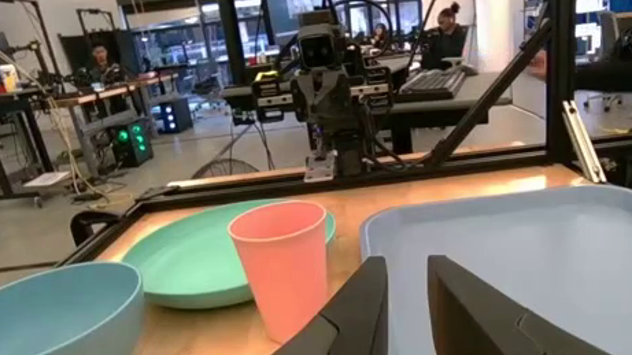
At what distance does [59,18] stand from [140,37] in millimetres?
736

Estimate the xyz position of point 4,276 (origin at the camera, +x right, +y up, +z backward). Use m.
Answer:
(-1.631, -0.524, -2.483)

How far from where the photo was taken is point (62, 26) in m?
4.750

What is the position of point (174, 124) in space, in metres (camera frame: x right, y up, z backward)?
(-1.524, 0.580, -5.044)

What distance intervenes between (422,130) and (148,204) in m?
0.701

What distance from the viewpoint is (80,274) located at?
42.1cm

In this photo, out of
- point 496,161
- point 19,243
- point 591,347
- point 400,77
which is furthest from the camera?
point 19,243

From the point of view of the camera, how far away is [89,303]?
0.417 metres

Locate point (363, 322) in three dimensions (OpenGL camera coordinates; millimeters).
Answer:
(8, -23, -70)

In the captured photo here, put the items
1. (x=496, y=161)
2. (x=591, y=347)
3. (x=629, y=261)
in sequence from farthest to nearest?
(x=496, y=161)
(x=629, y=261)
(x=591, y=347)

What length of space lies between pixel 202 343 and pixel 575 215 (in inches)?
17.67

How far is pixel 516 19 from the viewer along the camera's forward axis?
4624 mm

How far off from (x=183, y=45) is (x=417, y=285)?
16.537 feet

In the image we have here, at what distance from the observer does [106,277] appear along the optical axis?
1.358ft

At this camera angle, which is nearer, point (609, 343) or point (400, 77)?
point (609, 343)

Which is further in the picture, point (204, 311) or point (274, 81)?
point (274, 81)

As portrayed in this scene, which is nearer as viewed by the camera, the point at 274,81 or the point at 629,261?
the point at 629,261

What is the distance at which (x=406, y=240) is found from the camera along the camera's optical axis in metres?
0.526

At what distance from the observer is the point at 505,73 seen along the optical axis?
683 mm

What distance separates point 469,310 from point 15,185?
447.9cm

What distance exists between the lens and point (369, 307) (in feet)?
0.249

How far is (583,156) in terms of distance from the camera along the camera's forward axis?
2.109 ft

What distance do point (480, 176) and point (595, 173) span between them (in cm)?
17.1
